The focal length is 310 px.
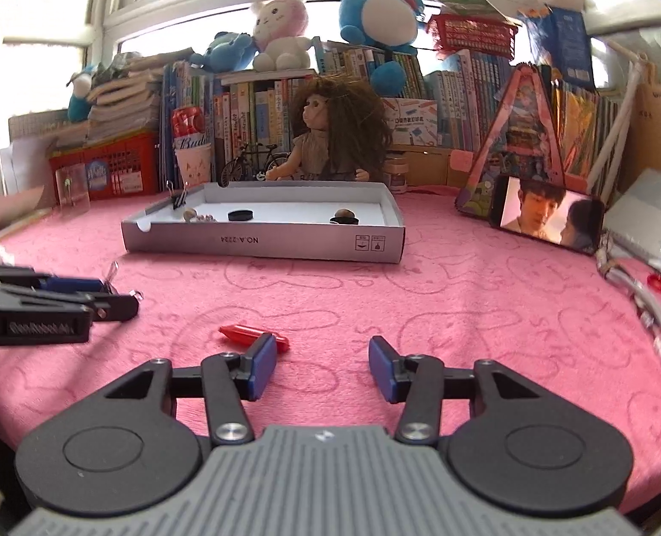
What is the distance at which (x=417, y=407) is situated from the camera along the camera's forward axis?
67 mm

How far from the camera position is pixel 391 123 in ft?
1.888

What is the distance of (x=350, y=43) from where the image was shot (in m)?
0.563

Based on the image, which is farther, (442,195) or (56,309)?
(442,195)

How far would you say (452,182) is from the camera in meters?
0.594

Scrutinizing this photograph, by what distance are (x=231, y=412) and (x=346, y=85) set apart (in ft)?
1.721

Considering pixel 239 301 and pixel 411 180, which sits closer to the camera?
pixel 239 301

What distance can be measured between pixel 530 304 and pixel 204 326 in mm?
246

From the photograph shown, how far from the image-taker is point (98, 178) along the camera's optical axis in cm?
61.1

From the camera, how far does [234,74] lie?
57.0cm

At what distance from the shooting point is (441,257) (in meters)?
0.306

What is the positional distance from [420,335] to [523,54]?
0.787 metres

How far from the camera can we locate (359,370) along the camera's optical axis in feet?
0.541

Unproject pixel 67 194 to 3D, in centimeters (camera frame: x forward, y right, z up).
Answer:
(45.6, -51.9, 14.3)

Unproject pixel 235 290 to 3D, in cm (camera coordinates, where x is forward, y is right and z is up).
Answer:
(23.9, -7.4, -1.8)

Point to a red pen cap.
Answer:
[253,333]

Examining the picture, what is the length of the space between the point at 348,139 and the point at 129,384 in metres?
0.488

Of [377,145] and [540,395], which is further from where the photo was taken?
[377,145]
